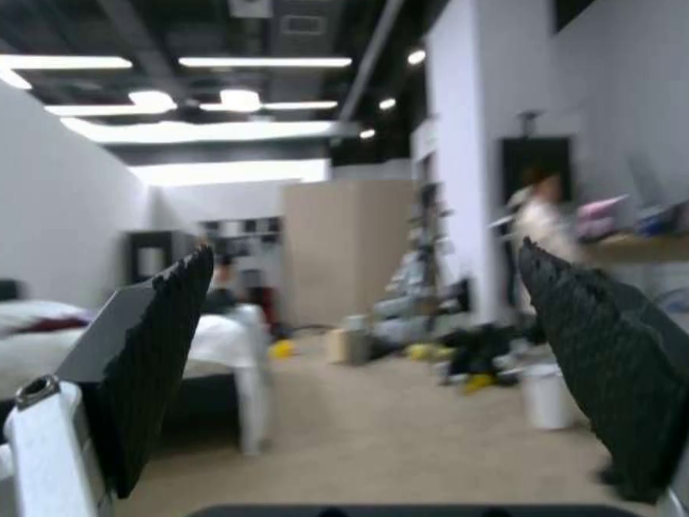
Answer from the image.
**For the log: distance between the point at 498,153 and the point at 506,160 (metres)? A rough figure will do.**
About 0.13 metres

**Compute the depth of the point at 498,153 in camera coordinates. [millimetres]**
About 4215 millimetres

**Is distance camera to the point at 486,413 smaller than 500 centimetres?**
Yes

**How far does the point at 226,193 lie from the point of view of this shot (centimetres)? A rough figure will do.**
About 660 centimetres

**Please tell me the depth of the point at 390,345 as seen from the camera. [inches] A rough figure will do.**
About 165 inches

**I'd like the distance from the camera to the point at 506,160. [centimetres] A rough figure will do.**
About 413 centimetres

